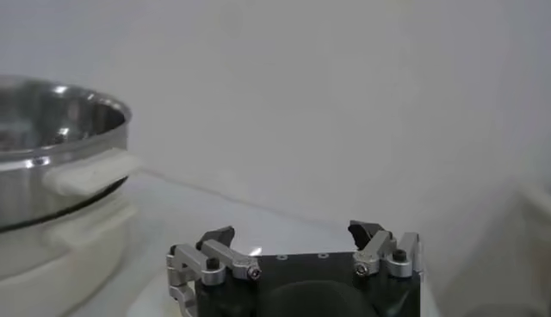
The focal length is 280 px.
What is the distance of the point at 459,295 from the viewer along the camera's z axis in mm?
603

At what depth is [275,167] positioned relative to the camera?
0.60 meters

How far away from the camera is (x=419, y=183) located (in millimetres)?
536

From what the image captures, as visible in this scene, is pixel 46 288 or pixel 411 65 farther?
pixel 411 65

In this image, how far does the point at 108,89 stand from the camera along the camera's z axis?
0.64m

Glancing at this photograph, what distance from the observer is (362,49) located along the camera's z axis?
473mm

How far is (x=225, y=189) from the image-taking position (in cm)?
65.6

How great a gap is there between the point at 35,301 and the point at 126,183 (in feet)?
1.21

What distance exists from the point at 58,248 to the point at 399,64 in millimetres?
530

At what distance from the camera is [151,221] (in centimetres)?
53.6

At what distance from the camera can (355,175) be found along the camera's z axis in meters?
0.56

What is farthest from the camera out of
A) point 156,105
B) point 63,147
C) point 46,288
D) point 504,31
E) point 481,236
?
point 156,105

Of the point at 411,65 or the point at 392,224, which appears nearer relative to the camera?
the point at 411,65

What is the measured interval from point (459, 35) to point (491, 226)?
0.35 m

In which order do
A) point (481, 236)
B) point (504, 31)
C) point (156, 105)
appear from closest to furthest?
point (504, 31)
point (481, 236)
point (156, 105)

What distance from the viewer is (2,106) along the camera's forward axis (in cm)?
41.4

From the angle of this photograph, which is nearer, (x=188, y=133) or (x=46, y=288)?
(x=46, y=288)

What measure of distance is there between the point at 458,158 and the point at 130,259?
576 mm

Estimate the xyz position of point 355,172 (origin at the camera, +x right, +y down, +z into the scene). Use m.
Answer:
(0.154, 0.017, 0.558)

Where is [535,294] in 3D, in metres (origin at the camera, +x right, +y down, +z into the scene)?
(0.505, 0.254, 0.551)

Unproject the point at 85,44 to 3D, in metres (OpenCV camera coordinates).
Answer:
(-0.429, -0.266, 0.626)

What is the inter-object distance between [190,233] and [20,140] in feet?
0.96

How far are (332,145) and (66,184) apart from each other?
16.62 inches
